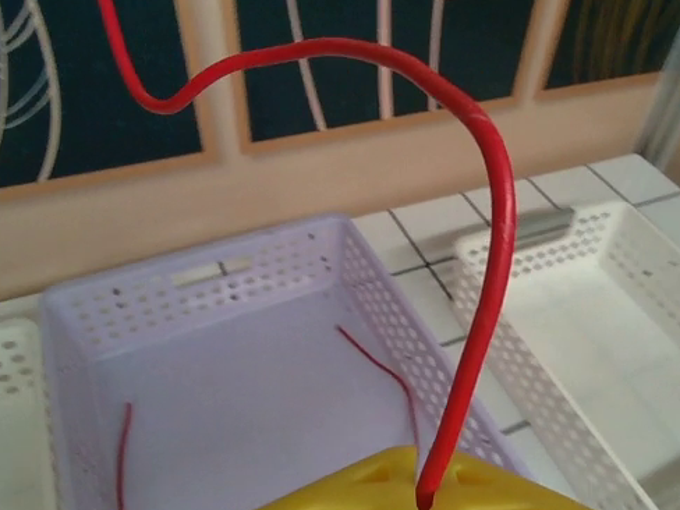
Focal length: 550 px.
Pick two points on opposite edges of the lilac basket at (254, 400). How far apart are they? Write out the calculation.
Actual size: about 25.8 cm
Edge pixels: (54, 459), (444, 351)
Size in pixels = sqrt((444 - 54)^2 + (459 - 351)^2) = 405 px
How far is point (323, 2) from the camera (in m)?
0.463
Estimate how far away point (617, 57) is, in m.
0.677
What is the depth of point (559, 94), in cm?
67.3
